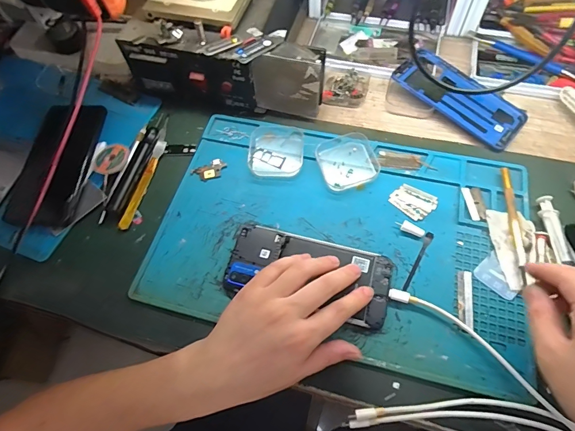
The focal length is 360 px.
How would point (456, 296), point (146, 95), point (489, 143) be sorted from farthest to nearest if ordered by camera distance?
point (146, 95), point (489, 143), point (456, 296)

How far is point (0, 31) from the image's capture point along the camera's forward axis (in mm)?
593

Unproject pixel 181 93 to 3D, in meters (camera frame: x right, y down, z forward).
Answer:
(-0.133, -0.154, 0.458)

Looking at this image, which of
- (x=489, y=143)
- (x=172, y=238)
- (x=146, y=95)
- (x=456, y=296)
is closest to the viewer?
(x=456, y=296)

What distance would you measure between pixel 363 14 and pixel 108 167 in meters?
0.408

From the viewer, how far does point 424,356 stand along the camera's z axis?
326 mm

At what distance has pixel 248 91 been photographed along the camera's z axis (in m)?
0.442

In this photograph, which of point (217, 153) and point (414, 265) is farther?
point (217, 153)

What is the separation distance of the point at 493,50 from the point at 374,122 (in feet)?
0.681

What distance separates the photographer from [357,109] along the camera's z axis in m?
0.473

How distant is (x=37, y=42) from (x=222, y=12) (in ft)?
1.076

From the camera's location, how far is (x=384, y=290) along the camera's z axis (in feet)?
1.139

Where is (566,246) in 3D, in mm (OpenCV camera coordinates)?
(270, 30, 352)

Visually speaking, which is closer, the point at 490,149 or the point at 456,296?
the point at 456,296

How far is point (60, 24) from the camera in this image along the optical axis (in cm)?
46.4

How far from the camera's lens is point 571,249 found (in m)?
0.349

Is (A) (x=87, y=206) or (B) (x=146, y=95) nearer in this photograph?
(A) (x=87, y=206)

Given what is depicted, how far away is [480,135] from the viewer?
43.7 cm

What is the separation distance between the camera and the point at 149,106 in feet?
1.576

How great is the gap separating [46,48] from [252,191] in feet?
1.328

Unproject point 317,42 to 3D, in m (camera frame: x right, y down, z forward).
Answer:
(0.044, -0.255, 0.536)

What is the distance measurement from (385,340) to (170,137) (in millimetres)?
342

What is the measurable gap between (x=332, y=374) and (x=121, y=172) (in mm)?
320
